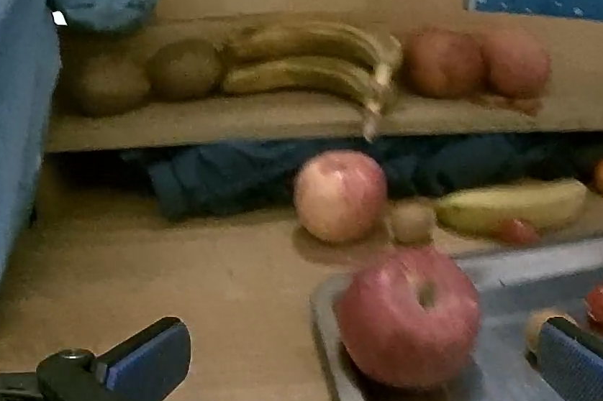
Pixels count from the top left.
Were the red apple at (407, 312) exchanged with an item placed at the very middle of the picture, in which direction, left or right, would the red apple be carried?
left
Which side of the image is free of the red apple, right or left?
left
